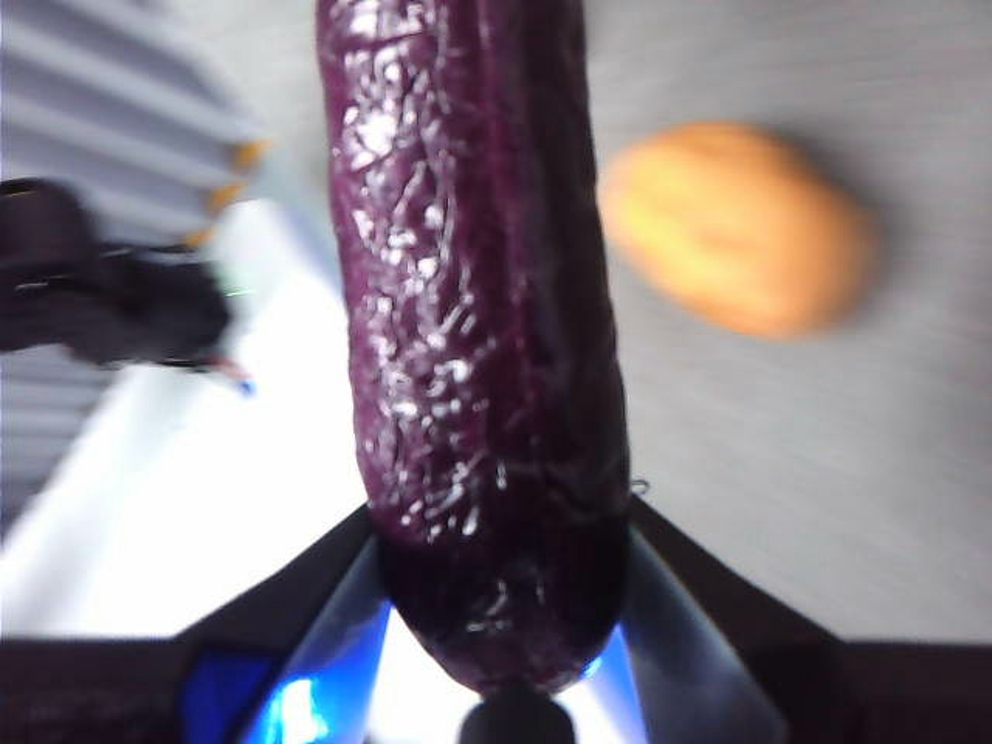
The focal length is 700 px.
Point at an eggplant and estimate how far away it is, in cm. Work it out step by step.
Position in the image: (473, 324)
Edges: (351, 354), (615, 327)
Span in the image = sqrt((615 - 351)^2 + (354 - 327)^2) = 265 px
Physical span: about 3.8 cm
Depth = focal length * physical span / span in the image = 700 * 3.8 / 265 = 10.0 cm
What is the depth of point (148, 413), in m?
0.504
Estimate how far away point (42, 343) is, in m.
0.377
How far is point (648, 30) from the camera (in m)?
0.312
